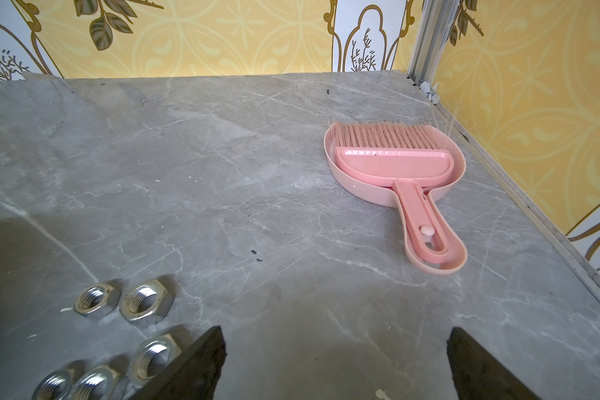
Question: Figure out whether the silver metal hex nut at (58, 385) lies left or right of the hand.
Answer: left

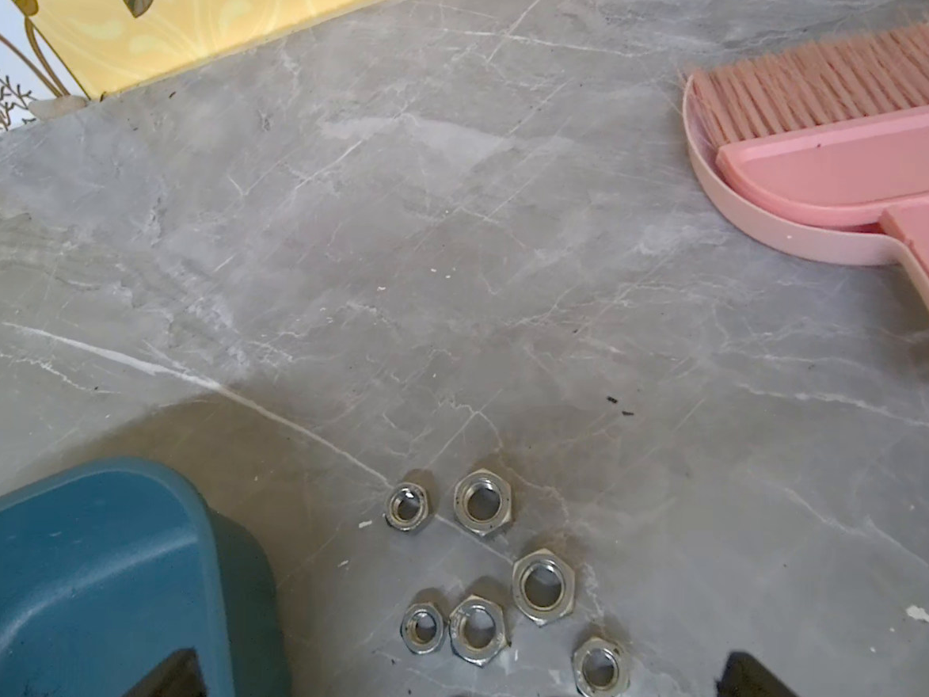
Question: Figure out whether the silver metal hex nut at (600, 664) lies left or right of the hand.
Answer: right

